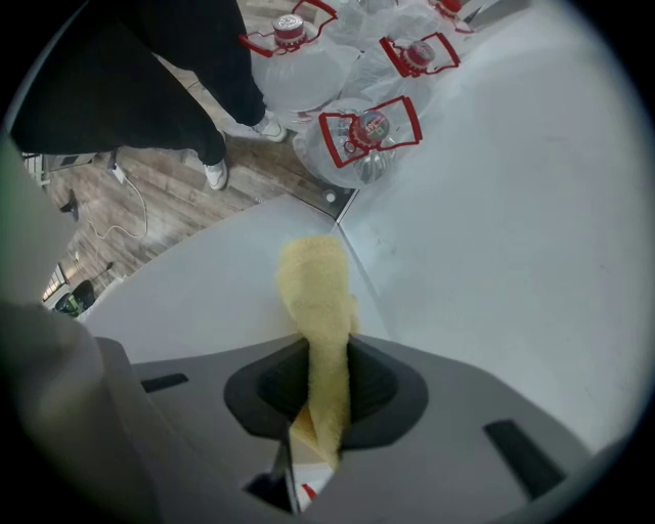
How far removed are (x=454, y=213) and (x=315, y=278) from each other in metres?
0.217

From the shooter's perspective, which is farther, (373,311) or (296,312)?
(373,311)

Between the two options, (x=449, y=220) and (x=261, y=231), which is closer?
(x=449, y=220)

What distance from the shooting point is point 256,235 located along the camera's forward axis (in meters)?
0.218

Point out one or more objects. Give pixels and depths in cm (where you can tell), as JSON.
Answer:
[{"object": "yellow cloth", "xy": [317, 291], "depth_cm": 10.5}, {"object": "bottles", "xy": [358, 138], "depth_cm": 26.0}, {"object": "cable", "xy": [145, 214]}]

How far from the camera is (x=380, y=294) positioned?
267 millimetres

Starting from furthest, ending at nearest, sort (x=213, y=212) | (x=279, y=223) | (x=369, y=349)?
(x=213, y=212)
(x=279, y=223)
(x=369, y=349)

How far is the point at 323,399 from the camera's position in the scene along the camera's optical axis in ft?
0.280

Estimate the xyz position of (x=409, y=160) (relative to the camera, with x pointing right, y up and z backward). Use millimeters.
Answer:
(218, 274, -349)

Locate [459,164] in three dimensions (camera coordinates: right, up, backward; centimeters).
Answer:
(22.3, 16.6, -19.2)

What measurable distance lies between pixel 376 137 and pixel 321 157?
0.510ft

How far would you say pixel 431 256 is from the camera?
0.643ft

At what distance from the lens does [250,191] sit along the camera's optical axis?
2.271 ft

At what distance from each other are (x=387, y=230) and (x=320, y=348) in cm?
30.4

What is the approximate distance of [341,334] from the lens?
0.099 m

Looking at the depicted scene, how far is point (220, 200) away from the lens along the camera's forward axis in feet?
2.262

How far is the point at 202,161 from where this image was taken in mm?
500

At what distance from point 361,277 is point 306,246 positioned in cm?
21.1
